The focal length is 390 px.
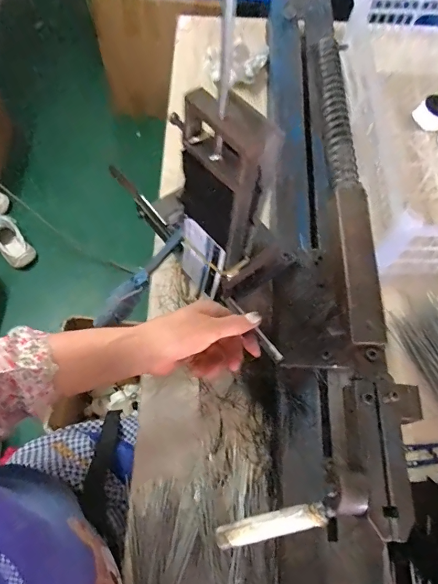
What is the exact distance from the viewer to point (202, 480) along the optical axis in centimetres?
39.9

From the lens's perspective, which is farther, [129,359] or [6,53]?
[6,53]

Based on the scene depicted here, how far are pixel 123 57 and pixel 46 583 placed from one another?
1521mm

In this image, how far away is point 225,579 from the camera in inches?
13.35

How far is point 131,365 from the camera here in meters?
0.36

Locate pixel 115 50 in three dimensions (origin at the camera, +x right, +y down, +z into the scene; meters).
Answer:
(-0.341, -0.759, 1.363)

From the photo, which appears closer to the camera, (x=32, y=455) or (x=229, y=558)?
(x=229, y=558)

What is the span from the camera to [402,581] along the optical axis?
36.1 cm

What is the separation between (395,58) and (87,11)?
1.03 meters

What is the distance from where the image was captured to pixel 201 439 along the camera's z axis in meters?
0.43

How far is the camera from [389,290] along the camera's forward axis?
1.751 ft

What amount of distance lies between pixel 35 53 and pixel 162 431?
137.1 cm

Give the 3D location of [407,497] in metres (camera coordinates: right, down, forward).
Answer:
(0.137, 0.151, 0.268)

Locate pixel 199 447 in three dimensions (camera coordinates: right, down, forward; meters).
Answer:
(-0.023, 0.182, 0.421)

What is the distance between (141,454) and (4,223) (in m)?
1.11

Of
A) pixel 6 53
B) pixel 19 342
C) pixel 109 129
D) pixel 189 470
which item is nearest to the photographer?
pixel 19 342

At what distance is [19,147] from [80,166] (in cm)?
20.5

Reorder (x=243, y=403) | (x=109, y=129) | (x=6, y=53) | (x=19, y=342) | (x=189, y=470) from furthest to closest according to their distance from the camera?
(x=109, y=129)
(x=6, y=53)
(x=243, y=403)
(x=189, y=470)
(x=19, y=342)

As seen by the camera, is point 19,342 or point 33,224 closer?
point 19,342

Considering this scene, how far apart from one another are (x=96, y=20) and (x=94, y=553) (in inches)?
58.05

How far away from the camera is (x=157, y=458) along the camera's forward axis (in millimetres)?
412

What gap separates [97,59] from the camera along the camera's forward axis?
1389mm

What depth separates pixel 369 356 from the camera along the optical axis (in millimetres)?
318
